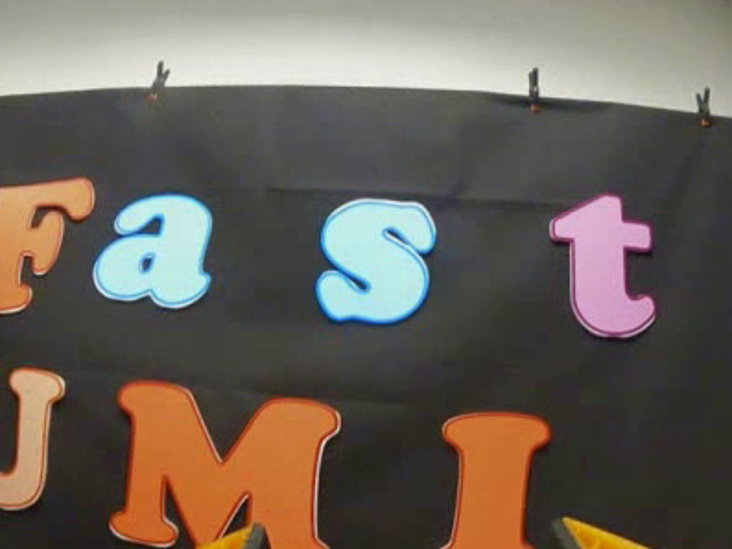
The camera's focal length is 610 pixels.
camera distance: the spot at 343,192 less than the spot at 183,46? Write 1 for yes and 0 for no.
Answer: 1
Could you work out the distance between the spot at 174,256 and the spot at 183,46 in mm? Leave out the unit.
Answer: 1291
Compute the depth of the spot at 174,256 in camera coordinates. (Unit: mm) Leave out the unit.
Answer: 885
